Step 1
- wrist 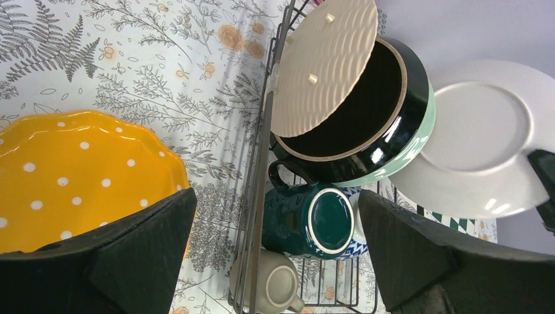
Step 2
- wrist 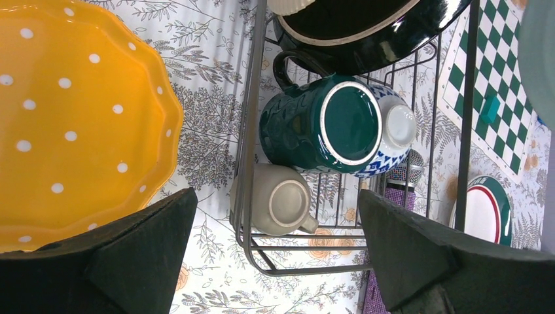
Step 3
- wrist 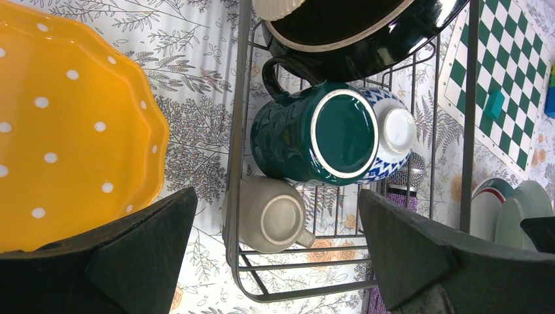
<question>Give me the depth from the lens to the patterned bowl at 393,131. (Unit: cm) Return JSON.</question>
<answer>{"value_cm": 28.5}</answer>
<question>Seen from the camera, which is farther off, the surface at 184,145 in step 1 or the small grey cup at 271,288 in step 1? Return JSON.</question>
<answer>{"value": "surface at 184,145 in step 1"}</answer>
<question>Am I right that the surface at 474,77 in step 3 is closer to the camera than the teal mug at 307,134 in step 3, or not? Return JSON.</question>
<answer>{"value": false}</answer>
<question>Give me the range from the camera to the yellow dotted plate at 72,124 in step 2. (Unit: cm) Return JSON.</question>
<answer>{"value_cm": 22.3}</answer>
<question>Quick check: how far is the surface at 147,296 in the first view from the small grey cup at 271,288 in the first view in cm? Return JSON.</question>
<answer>{"value_cm": 20.5}</answer>
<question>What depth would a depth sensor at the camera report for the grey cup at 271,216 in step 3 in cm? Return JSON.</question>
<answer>{"value_cm": 22.2}</answer>
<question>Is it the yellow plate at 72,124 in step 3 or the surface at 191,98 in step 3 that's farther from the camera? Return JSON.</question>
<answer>{"value": "surface at 191,98 in step 3"}</answer>
